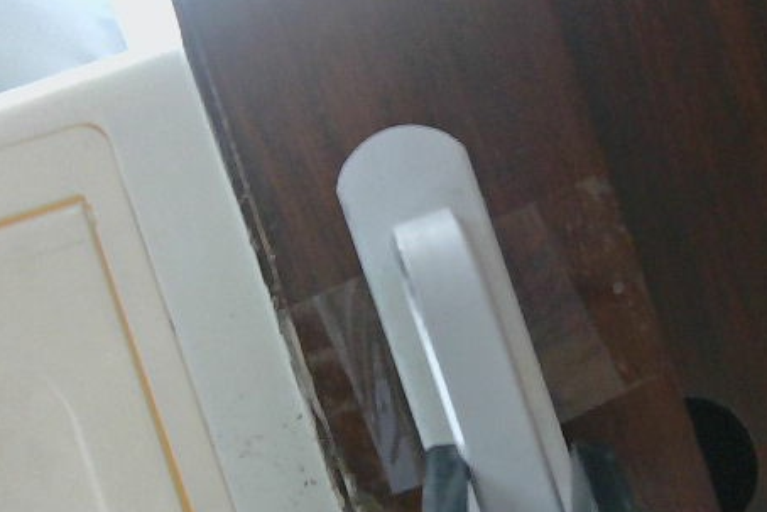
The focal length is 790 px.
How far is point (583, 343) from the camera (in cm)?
18.6
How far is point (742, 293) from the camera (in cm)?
22.0
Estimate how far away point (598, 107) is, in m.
0.217
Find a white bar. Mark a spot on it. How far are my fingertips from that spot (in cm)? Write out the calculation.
Where the fingertips would meet: at (523, 471), depth ≈ 15.9 cm
White bar: at (470, 382), depth ≈ 14.8 cm
Forward = object depth - fingertip depth = 14.8 - 15.9 = -1.1 cm
Right of the fingertips ≈ -1.1 cm
Down from the fingertips ≈ -1.9 cm
Total distance = sqrt(forward^2 + right^2 + down^2) = sqrt((-1.1)^2 + (-1.1)^2 + (-1.9)^2) = 2.5 cm
